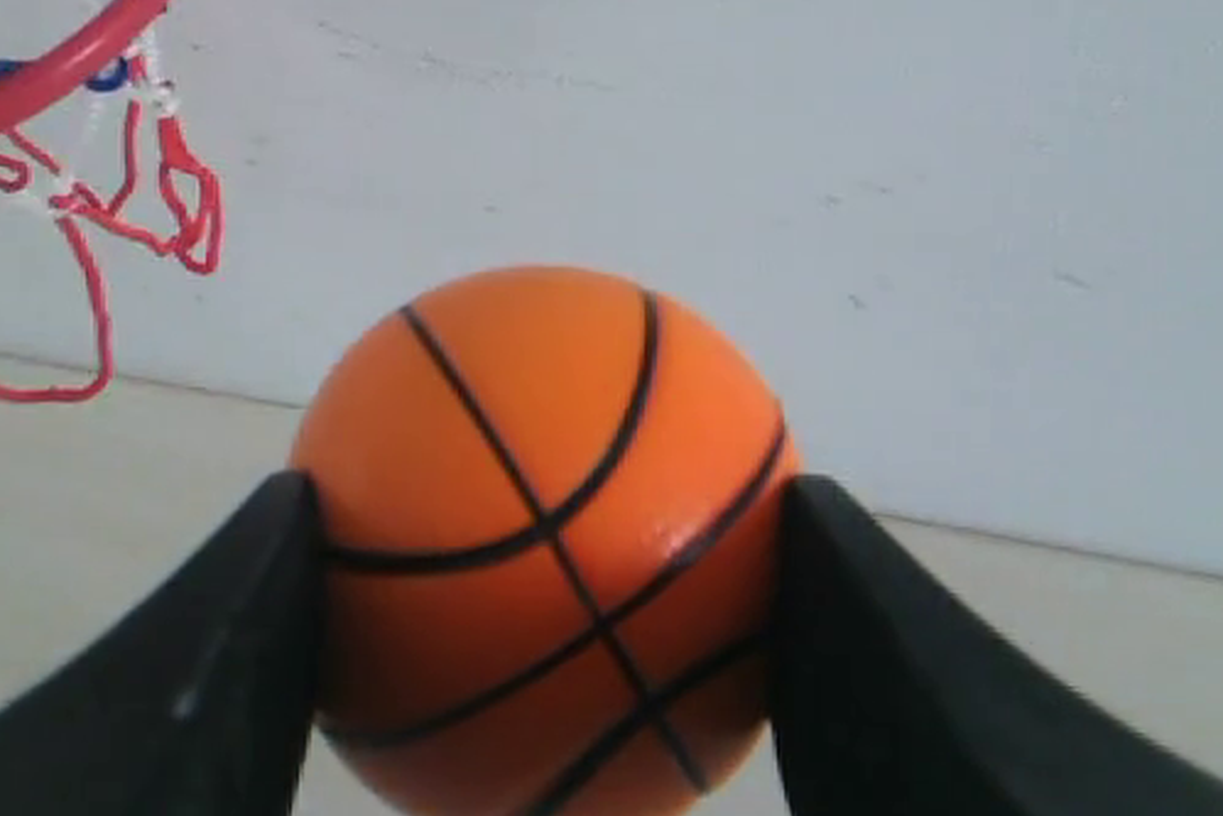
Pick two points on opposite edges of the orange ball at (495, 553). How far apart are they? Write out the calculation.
True span ~ 4.0 cm
Edge pixels: (328, 532), (773, 588)
Span in the image = sqrt((773 - 328)**2 + (588 - 532)**2) = 449 px
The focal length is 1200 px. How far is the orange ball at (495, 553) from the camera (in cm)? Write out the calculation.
Depth = focal length * true span / span in the image = 1200 * 4.0 / 449 = 10.7 cm
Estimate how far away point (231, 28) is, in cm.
29.8
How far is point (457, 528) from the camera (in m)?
0.10
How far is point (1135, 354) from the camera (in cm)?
30.8
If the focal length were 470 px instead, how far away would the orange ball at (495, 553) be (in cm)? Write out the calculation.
Depth = focal length * true span / span in the image = 470 * 4.0 / 449 = 4.2 cm
